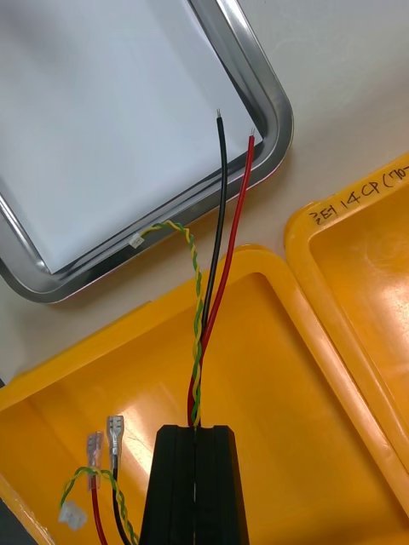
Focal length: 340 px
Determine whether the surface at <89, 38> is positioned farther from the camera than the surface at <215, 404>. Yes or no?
no
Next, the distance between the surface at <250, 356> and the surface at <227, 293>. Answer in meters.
Around 0.061 m.
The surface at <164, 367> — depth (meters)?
0.309 m or so.
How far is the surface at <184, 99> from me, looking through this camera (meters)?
0.251 m or so.
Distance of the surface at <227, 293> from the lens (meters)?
It's 0.285 m away.
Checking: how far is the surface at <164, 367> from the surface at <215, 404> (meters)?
Somewhere around 0.059 m.
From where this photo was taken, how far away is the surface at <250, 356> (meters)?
The camera is 0.295 m from the surface at <250, 356>.
